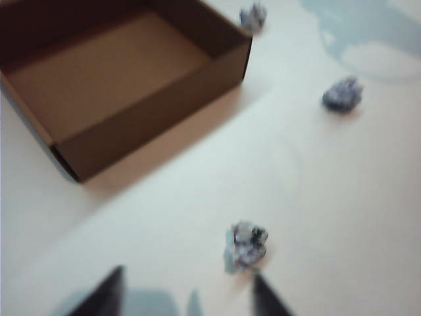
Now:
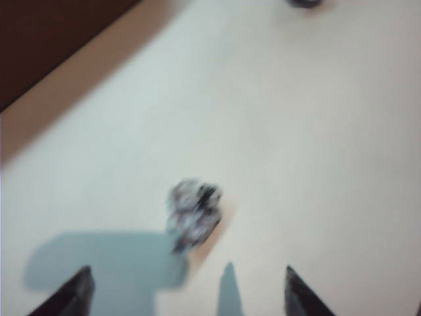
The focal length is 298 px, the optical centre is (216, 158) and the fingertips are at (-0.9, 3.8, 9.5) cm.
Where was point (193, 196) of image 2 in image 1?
[248, 233]
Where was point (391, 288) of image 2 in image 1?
out of view
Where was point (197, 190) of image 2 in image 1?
[251, 229]
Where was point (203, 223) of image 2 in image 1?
[253, 253]
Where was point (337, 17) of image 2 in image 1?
[365, 122]
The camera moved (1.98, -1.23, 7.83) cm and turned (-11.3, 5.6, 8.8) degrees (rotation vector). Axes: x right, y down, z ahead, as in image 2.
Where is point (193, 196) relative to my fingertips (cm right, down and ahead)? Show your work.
In image 1: (248, 233)
Lens distortion: small
Corrected for the turn = (248, 233) rotated by (11.3, -5.6, -8.8) degrees = (225, 169)
Disparity in x = 225 - 193 = 32 px
Pixels from centre = 225 - 216 = 9 px
Depth = (focal length · move right - pixels from centre · move ahead) / disparity = (298 · 1.98 - 9 · 7.83) / 32 = (590.04 - 70.47) / 32 = 519.57 / 32 = 16.2 cm
Right of the camera = (x - centre x) · depth / focal length = (193 - 216) · 16.2 / 298 = -1.3 cm
Down from the camera = (y - centre y) · depth / focal length = (196 - 158) · 16.2 / 298 = 2.1 cm
Offset = (right, down, depth) - fingertips = (-1.3, 2.1, 16.2) - (-0.9, 3.8, 9.5) = (-0.4, -1.7, 6.7) cm
Between the fingers? no
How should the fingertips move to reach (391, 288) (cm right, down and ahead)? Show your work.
In image 1: out of view, so can't triangulate
Depth ≈ 17.6 cm
Right of the camera = (x - centre x) · depth / focal length = (391 - 216) · 17.6 / 298 = 10.3 cm
Down from the camera = (y - centre y) · depth / focal length = (288 - 158) · 17.6 / 298 = 7.7 cm
Offset = (right, down, depth) - fingertips = (10.3, 7.7, 17.6) - (-0.9, 3.8, 9.5) = (11.2, 3.9, 8.1) cm
Between the fingers? no
